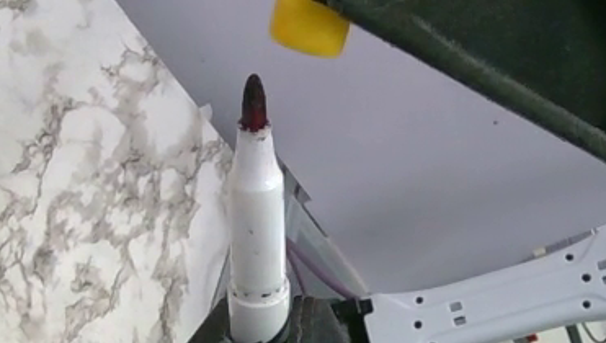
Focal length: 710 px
> Less than 9 inches from the camera: is that where the spot at x=43, y=102 is? Reply YES or NO.
NO.
> Hey, which is nearer the camera, the spot at x=53, y=232 or the spot at x=160, y=87?
The spot at x=53, y=232.
> Are the camera and the spot at x=31, y=178 separated by more than 10 inches? Reply YES or NO.
YES.
> What distance separates the spot at x=548, y=12 from the camera in inches? No need to be exact.
About 4 inches.
> what is distance of the spot at x=415, y=332 to the camera
In inches, please. No need to be exact.
About 20 inches.
> i need the depth for the spot at x=401, y=229
In inches, please. No need to be exact.
About 34 inches.
> The spot at x=415, y=332 is how far from the spot at x=43, y=102 in inches? No need to be exact.
About 13 inches.
